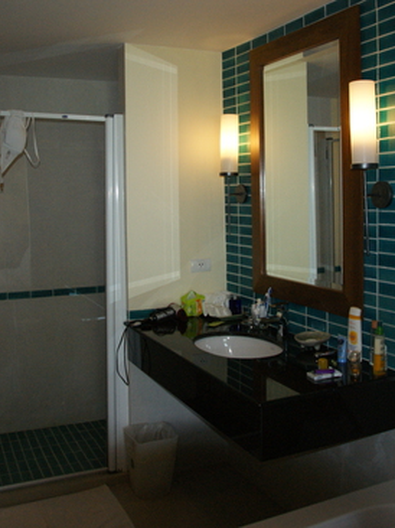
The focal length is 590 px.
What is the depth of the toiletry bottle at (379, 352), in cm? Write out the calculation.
Opposite edges: (377, 320), (377, 377)
True span: about 20.4 cm
Span in the image = 377 - 320 = 57 px
Distance from the camera = focal length * true span / span in the image = 590 * 20.4 / 57 = 211.2 cm
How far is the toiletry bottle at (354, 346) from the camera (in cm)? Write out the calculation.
Opposite edges: (354, 306), (354, 377)
True span: about 28.1 cm
Span in the image = 377 - 306 = 71 px
Distance from the camera = focal length * true span / span in the image = 590 * 28.1 / 71 = 233.5 cm
